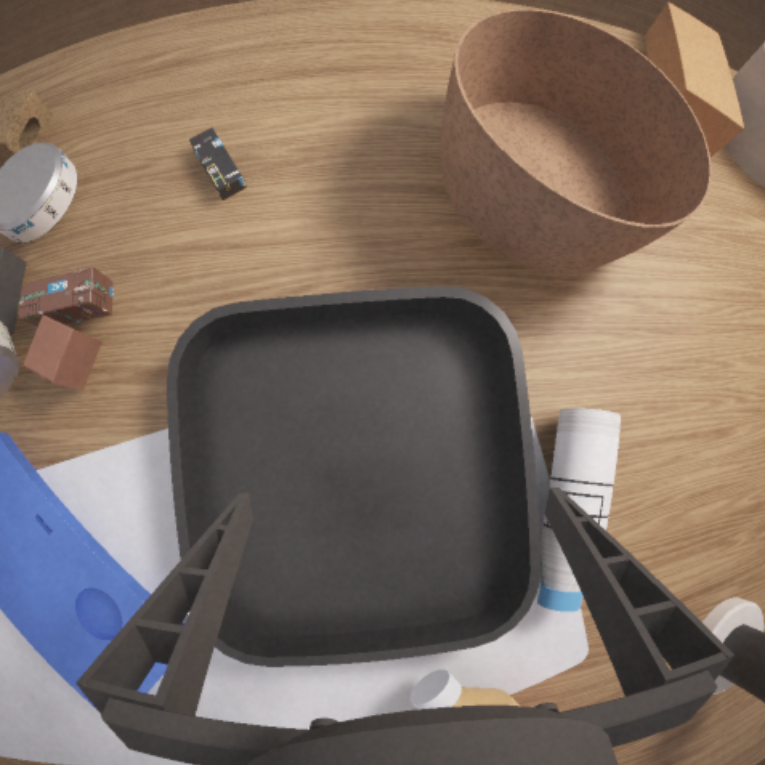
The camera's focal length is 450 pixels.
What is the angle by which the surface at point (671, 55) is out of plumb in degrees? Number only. 1
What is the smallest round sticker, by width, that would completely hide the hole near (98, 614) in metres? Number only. 0.04
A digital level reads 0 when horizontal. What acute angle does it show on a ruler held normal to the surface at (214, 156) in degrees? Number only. 90
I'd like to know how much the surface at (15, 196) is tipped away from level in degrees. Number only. 0
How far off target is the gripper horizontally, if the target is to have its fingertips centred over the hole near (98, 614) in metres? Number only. 0.22
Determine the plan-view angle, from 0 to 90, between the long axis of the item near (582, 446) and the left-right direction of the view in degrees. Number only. 81
